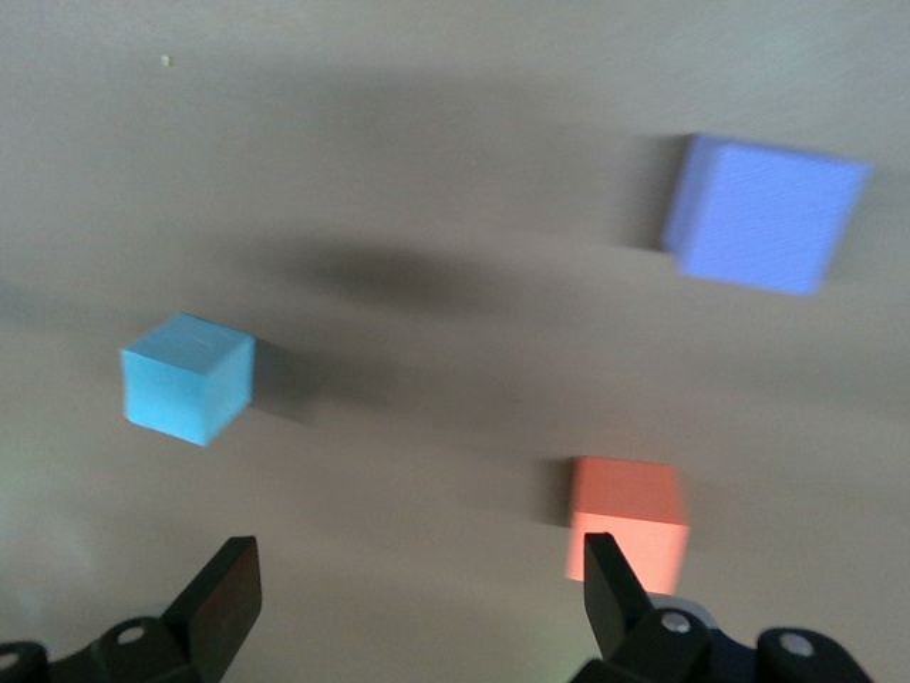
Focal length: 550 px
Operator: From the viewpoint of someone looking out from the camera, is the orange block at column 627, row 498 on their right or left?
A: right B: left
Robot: A: right
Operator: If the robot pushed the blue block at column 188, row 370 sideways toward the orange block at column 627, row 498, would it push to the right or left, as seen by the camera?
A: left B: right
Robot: B: right
